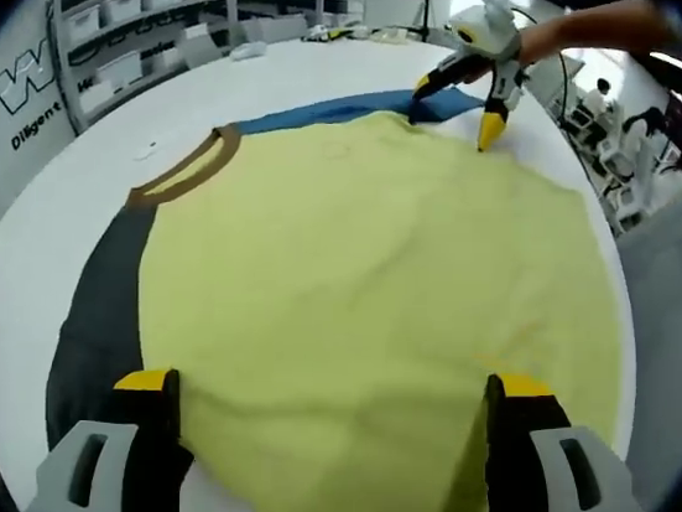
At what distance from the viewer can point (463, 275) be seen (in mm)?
148

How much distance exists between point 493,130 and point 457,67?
13.1cm

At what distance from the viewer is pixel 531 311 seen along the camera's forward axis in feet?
0.433

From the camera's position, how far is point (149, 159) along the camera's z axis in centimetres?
24.2

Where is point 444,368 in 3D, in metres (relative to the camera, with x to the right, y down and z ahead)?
(0.051, 0.055, 0.114)

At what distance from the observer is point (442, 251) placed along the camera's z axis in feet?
0.524

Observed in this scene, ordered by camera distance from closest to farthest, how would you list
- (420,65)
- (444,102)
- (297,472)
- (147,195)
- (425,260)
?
1. (297,472)
2. (425,260)
3. (147,195)
4. (444,102)
5. (420,65)

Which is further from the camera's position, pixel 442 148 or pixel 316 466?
pixel 442 148

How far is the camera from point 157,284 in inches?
5.40

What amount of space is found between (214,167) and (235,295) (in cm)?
14.1

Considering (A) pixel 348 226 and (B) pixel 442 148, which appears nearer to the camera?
(A) pixel 348 226

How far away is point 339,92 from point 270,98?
107 millimetres

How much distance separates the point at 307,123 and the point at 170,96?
0.471m

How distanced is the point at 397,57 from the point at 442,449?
3.032 ft

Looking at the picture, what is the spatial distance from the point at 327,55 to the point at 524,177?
69.2 centimetres

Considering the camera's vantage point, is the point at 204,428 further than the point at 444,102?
No

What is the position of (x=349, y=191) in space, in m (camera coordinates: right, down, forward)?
(0.006, -0.048, 0.191)

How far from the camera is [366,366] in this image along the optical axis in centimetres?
11.5

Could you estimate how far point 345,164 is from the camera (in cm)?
21.3

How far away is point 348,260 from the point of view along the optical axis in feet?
0.501

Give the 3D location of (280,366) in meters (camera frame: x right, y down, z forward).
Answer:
(-0.029, 0.052, 0.114)

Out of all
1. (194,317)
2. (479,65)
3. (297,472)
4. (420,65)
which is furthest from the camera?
(420,65)

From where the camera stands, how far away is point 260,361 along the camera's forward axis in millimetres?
115
